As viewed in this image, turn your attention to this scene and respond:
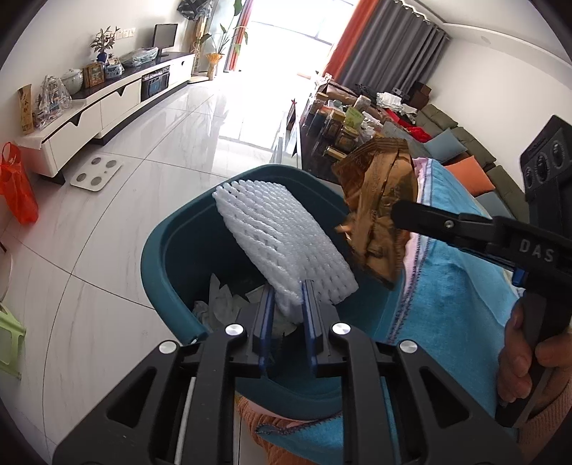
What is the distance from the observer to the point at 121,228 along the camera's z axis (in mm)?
747

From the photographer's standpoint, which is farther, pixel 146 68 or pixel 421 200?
pixel 146 68

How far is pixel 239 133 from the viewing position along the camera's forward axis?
5.053 ft

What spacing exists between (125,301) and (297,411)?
0.783 m

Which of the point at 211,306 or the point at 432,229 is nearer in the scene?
the point at 432,229

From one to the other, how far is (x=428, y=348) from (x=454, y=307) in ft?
0.134

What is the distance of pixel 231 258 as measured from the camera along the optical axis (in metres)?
0.243

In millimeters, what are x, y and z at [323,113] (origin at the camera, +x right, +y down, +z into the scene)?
(170, -578, 971)

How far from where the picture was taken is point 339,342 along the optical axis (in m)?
0.072

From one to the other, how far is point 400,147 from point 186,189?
108.2cm

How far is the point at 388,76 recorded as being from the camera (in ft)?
8.385

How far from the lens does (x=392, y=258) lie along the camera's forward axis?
0.453 feet

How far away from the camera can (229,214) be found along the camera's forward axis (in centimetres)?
14.4

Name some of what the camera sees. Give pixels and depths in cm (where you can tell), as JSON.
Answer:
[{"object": "white scale", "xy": [97, 172]}, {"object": "teal trash bin", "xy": [164, 258], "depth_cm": 13.3}, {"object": "blue cloth", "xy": [458, 293], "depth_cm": 12.2}, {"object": "red bag", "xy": [18, 186]}, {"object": "crinkled gold-brown wrapper", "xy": [379, 200], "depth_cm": 13.8}, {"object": "white foam net", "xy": [282, 243]}]

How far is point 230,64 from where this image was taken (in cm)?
246.6

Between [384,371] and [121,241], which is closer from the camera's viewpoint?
[384,371]

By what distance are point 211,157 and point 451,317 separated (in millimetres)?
1378

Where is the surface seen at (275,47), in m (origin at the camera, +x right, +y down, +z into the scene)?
(-0.230, -3.149, 2.811)
